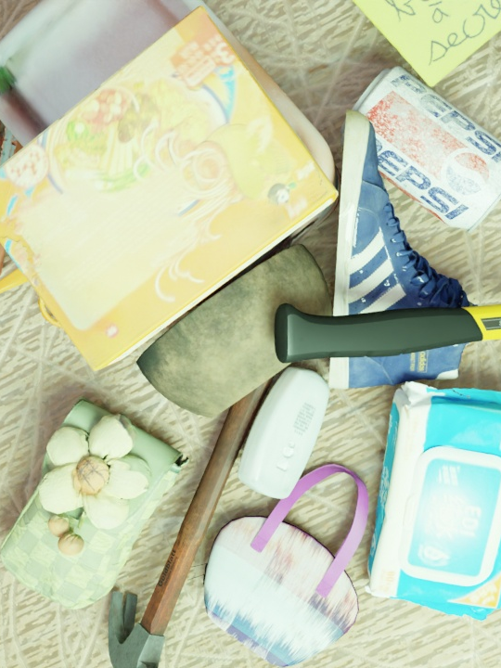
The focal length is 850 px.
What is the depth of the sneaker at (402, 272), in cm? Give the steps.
Edges: (360, 112), (342, 388)
Physical size across the line of sight ≈ 22.1 cm
Size in pixels = sqrt((360 - 342)^2 + (388 - 112)^2) = 277 px
Depth = focal length * physical size / size in pixels = 850 * 22.1 / 277 = 67.8 cm
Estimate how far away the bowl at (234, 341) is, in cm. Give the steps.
Edges: (157, 391), (323, 274)
Physical size across the line of sight ≈ 16.0 cm
Size in pixels = sqrt((323 - 157)^2 + (391 - 274)^2) = 203 px
Depth = focal length * physical size / size in pixels = 850 * 16.0 / 203 = 67.0 cm
